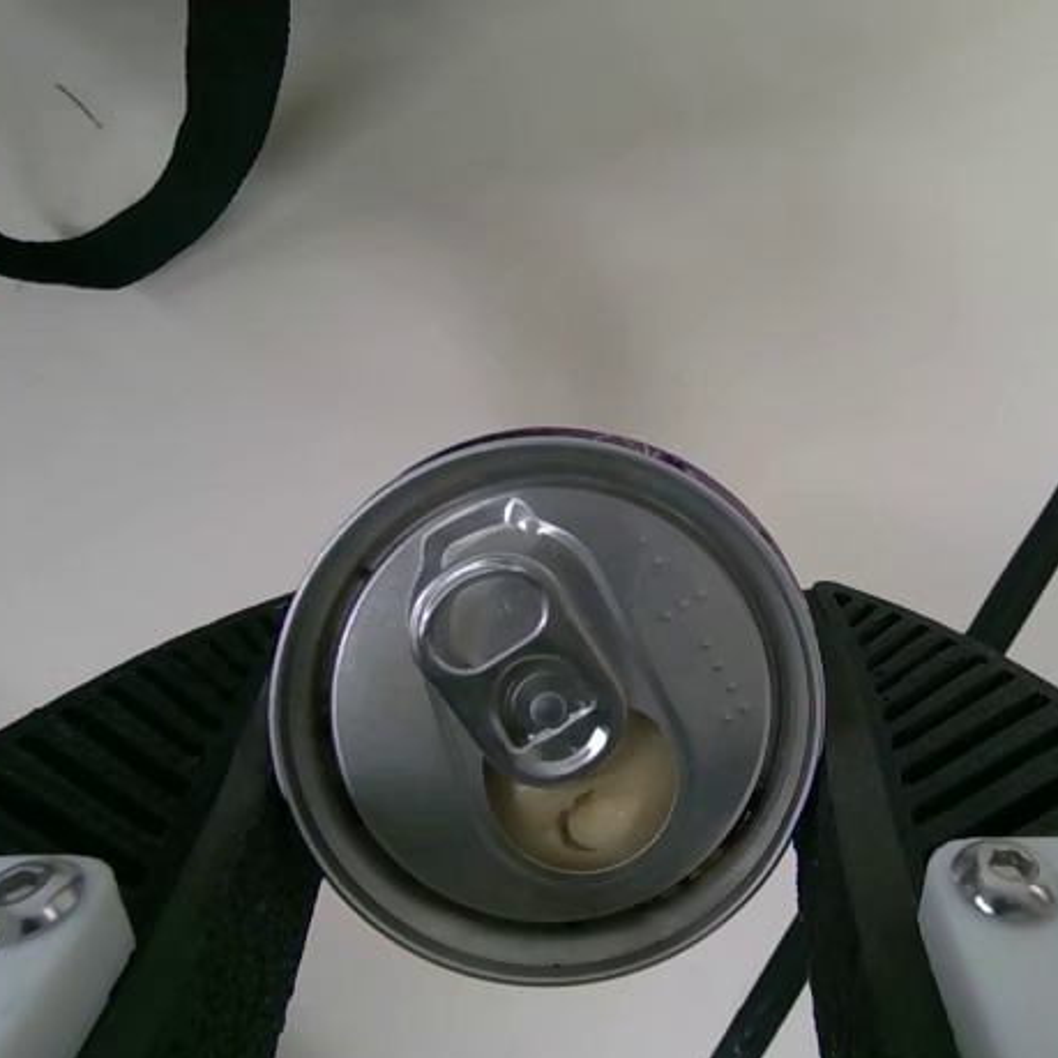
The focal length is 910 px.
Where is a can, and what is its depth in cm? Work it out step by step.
Pixel: (549, 674)
Edges: (546, 429), (546, 983)
Apparent size = 983 - 429 = 554 px
True size ~ 5.5 cm
Depth = focal length * true size / apparent size = 910 * 5.5 / 554 = 9.0 cm
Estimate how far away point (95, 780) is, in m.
0.080
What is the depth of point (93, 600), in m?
0.324
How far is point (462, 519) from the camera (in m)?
0.092
